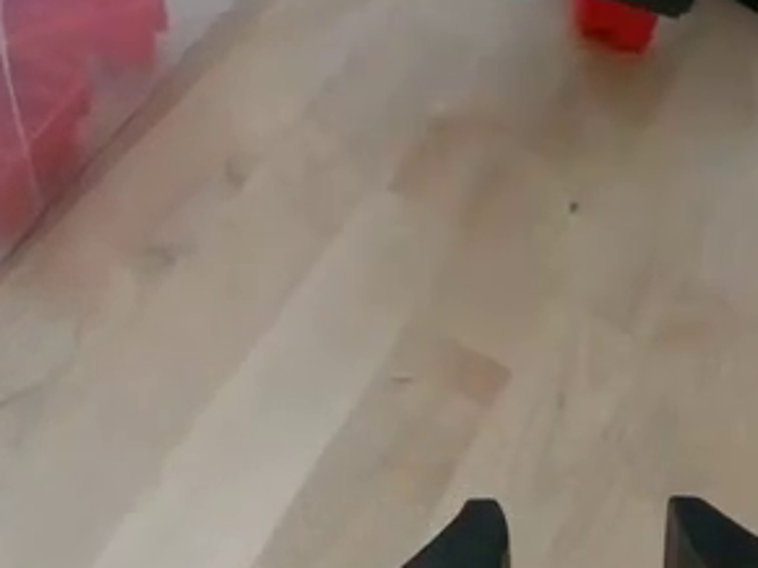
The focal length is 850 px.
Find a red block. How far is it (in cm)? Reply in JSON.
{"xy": [631, 29], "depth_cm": 44.0}
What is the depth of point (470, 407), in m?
0.346
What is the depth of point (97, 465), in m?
0.304
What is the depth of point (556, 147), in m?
0.411
